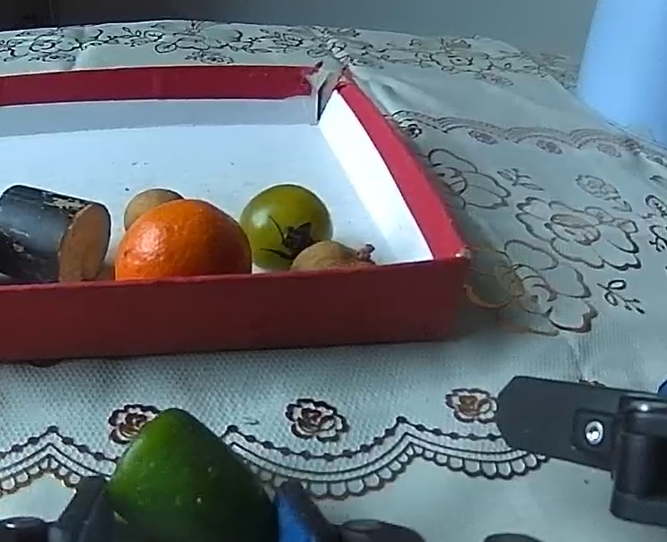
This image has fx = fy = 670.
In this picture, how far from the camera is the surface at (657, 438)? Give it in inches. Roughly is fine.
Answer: Around 5 in.
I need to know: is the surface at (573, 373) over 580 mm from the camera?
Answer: No.
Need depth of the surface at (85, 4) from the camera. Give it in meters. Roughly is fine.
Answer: About 1.15 m.
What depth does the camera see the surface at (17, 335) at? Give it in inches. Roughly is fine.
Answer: Approximately 7 in.
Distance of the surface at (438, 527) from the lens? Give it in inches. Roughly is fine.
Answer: Close to 7 in.
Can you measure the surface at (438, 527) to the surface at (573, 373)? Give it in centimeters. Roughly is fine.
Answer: The distance is about 9 cm.
